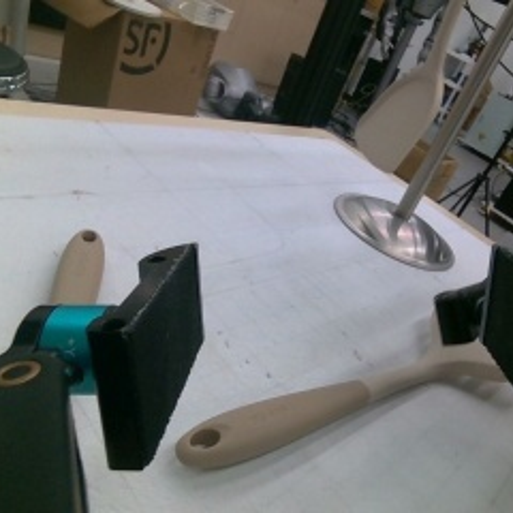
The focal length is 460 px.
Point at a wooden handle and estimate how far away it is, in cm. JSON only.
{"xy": [80, 268], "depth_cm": 24.9}
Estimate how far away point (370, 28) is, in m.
3.436
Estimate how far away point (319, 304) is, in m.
0.341
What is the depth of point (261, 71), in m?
3.252
